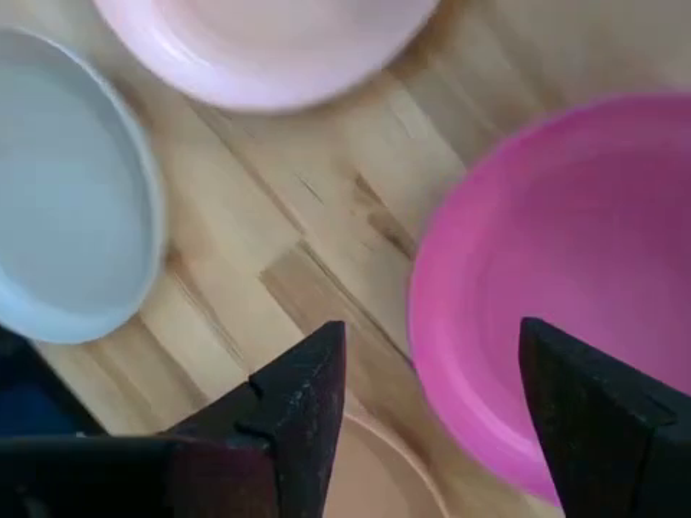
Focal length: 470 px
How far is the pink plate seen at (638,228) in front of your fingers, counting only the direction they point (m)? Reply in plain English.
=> The forward offset of the pink plate seen at (638,228) from the gripper's fingertips along the gripper's axis is 0.111 meters.
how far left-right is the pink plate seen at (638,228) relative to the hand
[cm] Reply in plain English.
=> To line the gripper up with the pink plate seen at (638,228), it needs to move 10.4 centimeters right.
